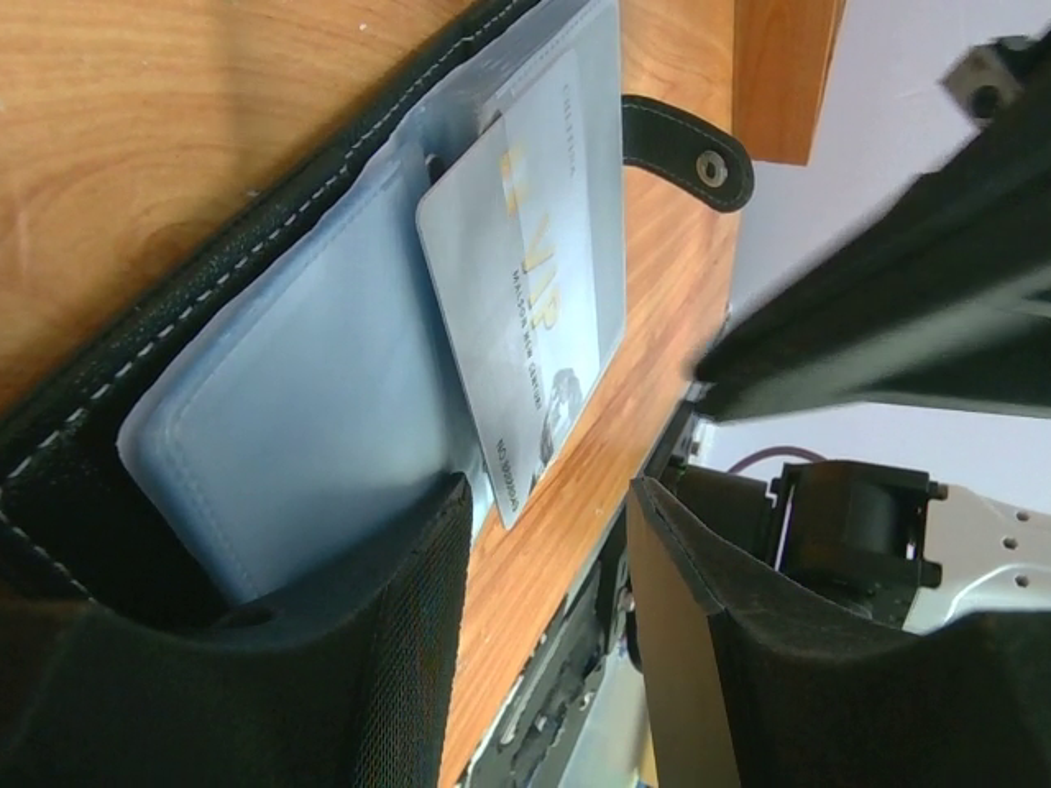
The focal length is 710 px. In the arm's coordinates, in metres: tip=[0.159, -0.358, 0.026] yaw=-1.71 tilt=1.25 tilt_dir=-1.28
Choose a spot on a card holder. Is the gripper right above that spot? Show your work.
Card holder: at (45, 508)
Where the gripper would land: (504, 480)
Error right in the image: about -0.084 m
Error up in the image: about 0.047 m, ignoring height (the point only appears below the landing spot because of the viewpoint)
Image right, in the arm's axes = (cos(yaw), sin(yaw)) = (cos(-1.71), sin(-1.71)) = (-0.139, -0.990)
Image up, in the arm's axes = (-sin(yaw), cos(yaw)) = (0.990, -0.139)
Move = error right * image right + error up * image up = -0.084 * (-0.139, -0.990) + 0.047 * (0.990, -0.139) = (0.058, 0.077) m
Target = tip + move = (0.159, -0.358) + (0.058, 0.077) = (0.217, -0.281) m
Length of the move = sqrt(0.058^2 + 0.077^2) = 0.096 m
Lined up (within 0.02 m)? 0.096 >= 0.02, so no
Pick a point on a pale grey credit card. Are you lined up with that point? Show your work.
Pale grey credit card: at (503, 209)
Where the gripper would land: (504, 480)
Error right in the image: about -0.004 m
Error up in the image: about 0.058 m
Image right, in the arm's axes = (cos(yaw), sin(yaw)) = (cos(-1.71), sin(-1.71)) = (-0.139, -0.990)
Image up, in the arm's axes = (-sin(yaw), cos(yaw)) = (0.990, -0.139)
Move = error right * image right + error up * image up = -0.004 * (-0.139, -0.990) + 0.058 * (0.990, -0.139) = (0.058, -0.004) m
Target = tip + move = (0.159, -0.358) + (0.058, -0.004) = (0.217, -0.362) m
Length of the move = sqrt(0.058^2 + (-0.004)^2) = 0.058 m
Lined up (within 0.02 m)? 0.058 >= 0.02, so no
